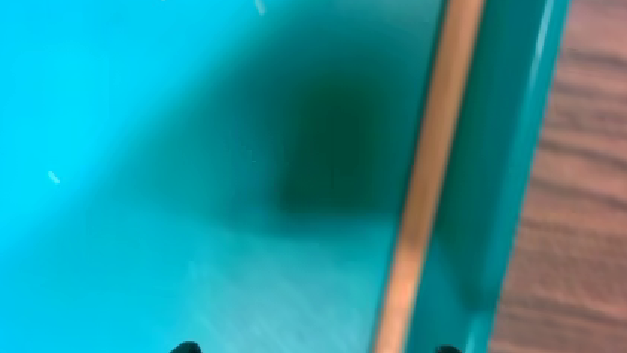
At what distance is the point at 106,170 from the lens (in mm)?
128

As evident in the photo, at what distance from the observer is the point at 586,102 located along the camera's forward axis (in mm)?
114

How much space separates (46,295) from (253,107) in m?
0.083

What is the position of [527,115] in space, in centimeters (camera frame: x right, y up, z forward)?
(4.5, 1.3, 10.2)

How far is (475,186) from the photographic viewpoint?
11.1cm

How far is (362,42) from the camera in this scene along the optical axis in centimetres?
11.4

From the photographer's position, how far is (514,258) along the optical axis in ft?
0.404

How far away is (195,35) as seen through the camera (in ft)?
0.387

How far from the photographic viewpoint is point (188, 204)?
0.127 meters

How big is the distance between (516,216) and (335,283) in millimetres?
48

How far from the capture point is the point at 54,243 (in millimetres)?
135

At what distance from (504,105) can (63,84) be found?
108 mm

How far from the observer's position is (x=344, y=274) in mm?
127

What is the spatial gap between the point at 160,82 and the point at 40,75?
0.105ft

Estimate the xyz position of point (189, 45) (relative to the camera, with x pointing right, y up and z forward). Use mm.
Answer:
(-30, 32, 119)

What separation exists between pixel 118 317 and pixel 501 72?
12.0 centimetres

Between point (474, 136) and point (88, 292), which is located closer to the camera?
point (474, 136)

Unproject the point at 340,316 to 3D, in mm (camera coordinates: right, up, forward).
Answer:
(7, -38, 129)

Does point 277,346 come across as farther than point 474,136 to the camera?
Yes

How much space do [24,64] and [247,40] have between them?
0.194 ft
